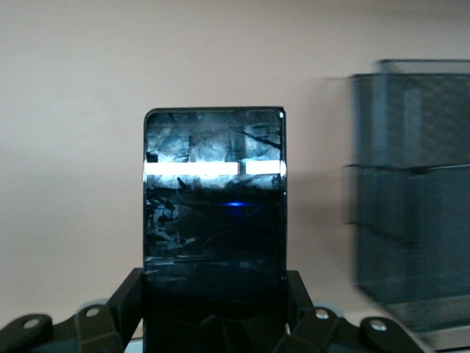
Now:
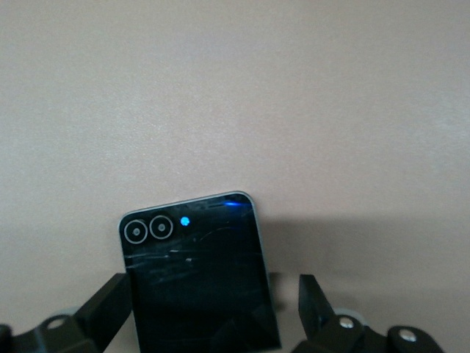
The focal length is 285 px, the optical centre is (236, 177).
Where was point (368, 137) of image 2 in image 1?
[137, 179]
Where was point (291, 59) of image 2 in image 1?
[105, 145]
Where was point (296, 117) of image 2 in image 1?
[106, 170]
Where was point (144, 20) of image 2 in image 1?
[37, 124]
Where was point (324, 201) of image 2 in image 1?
[118, 204]
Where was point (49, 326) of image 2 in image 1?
on the gripper
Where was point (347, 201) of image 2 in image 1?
[128, 205]
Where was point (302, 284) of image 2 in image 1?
on the gripper
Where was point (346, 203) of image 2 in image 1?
[127, 205]
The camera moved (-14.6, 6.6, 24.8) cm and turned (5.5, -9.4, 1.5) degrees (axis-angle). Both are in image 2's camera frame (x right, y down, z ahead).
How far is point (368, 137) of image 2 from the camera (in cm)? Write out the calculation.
Match in image 1: (137, 179)
Lens distortion: small
With the camera's turn undone = (137, 179) rotated by (-5.5, 9.4, -1.5) degrees = (187, 208)
Shift in x = 187 - 368 = -181 px
Pixels from centre = 187 - 236 = -49 px
Depth = (focal length * move right - pixels from centre * move ahead) / shift = (285 * (-14.6) - (-49) * 24.8) / (-181) = (-4161 - (-1215.2)) / (-181) = -2945.8 / (-181) = 16.3 cm
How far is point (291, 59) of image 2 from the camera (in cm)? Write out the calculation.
Match in image 1: (105, 145)
Lens distortion: small
With the camera's turn undone = (105, 145) rotated by (-5.5, 9.4, -1.5) degrees = (158, 176)
Shift in x = 158 - 291 = -133 px
Pixels from centre = 158 - 236 = -78 px
Depth = (focal length * move right - pixels from centre * move ahead) / shift = (285 * (-14.6) - (-78) * 24.8) / (-133) = (-4161 - (-1934.4)) / (-133) = -2226.6 / (-133) = 16.7 cm
